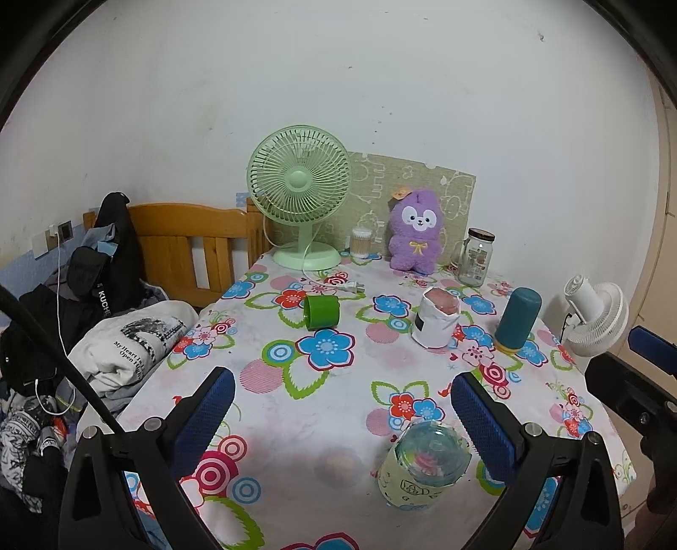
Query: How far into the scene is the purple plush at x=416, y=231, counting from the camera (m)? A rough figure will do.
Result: 0.61m
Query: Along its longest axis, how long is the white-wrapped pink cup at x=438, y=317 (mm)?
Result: 94mm
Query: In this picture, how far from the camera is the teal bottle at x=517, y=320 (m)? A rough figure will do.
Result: 0.35m
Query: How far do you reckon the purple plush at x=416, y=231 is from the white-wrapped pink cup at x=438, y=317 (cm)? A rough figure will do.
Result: 33cm
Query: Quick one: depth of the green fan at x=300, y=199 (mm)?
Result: 489mm
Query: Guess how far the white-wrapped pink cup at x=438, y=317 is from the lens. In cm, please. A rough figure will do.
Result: 35cm
